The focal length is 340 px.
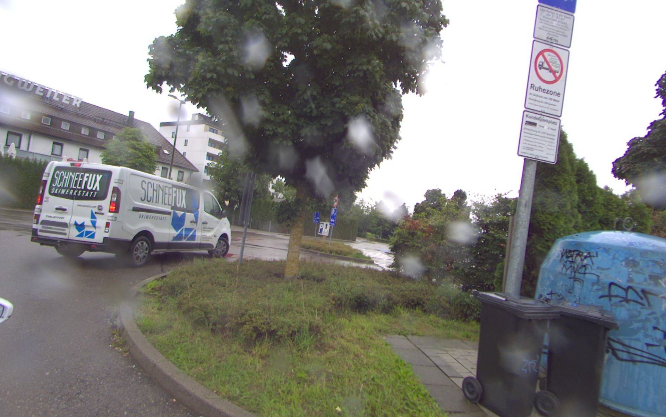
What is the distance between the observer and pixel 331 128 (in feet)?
15.3

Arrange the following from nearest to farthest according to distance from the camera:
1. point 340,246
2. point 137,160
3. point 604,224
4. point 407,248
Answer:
point 604,224 → point 407,248 → point 340,246 → point 137,160

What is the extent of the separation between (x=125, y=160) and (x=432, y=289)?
25.7 metres

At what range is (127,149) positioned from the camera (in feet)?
83.4

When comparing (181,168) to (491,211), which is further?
(181,168)

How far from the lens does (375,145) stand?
15.0ft

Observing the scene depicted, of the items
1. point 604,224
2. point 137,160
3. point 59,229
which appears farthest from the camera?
point 137,160

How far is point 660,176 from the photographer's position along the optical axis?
28.4 feet

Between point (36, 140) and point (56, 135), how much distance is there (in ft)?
6.01

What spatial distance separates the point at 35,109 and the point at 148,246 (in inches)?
1744

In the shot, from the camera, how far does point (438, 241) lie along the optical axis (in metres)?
8.25

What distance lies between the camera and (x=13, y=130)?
3626 centimetres

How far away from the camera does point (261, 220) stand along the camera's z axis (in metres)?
32.6

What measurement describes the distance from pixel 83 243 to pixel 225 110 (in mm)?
4112

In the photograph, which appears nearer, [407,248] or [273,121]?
[273,121]

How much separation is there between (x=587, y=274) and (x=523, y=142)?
193cm

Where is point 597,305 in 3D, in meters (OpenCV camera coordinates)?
(2.43, 0.78, 3.16)

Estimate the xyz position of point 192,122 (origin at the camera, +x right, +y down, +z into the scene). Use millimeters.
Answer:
(-31274, -20292, 75547)

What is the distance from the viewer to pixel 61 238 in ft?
21.3

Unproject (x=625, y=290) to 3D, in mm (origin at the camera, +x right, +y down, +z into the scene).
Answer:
(2577, 616, 3033)

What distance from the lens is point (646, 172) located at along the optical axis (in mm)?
8916

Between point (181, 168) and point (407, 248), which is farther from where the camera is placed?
point (181, 168)

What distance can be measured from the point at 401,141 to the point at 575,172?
108 inches
